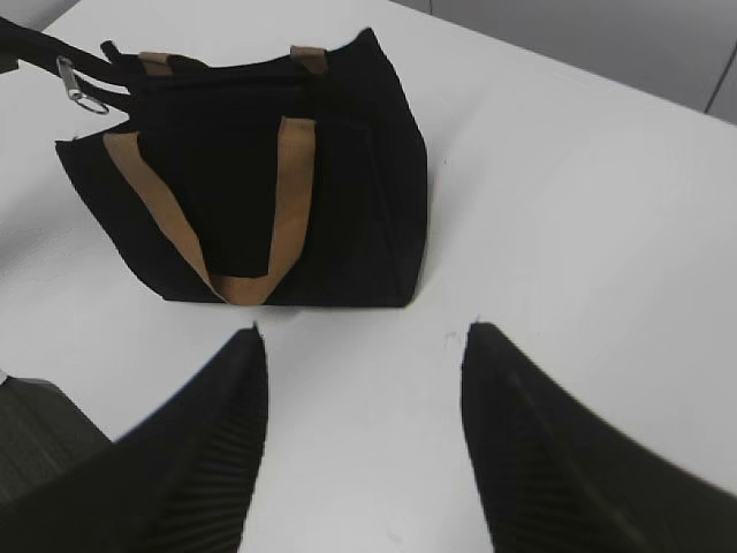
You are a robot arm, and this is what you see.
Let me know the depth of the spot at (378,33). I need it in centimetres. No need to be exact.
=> 68
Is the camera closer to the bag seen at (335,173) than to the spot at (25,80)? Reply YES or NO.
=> YES
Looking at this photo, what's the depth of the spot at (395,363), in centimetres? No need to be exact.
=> 47
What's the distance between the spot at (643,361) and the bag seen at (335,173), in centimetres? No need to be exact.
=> 28
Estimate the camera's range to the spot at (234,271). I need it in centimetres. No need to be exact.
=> 48
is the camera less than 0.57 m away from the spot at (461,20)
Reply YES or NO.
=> NO
